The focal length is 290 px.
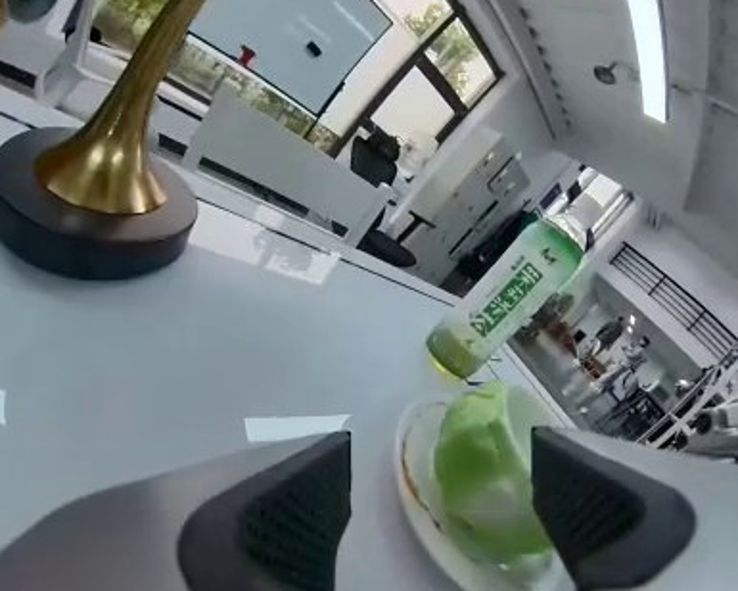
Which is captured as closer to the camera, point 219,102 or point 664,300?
point 219,102

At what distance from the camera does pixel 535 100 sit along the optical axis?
105.82 inches

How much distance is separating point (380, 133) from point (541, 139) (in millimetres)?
2623

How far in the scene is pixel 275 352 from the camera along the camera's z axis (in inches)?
6.69

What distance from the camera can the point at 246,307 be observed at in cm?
18.2

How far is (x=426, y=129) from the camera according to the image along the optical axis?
291.9 centimetres

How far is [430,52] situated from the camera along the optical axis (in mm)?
2336

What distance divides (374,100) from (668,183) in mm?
3238

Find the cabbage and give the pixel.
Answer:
[485,467]

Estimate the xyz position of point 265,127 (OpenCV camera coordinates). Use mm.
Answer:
(-167, -253, 412)

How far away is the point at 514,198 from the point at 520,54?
5.329ft

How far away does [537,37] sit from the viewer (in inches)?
77.88

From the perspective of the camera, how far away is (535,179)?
358.0 cm

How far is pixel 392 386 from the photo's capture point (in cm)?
21.1

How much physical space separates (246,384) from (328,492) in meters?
0.08

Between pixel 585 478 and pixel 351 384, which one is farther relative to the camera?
pixel 351 384

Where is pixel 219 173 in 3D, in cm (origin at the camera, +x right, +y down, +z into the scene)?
(-127.0, -99.1, 227.4)

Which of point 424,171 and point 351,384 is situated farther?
point 424,171
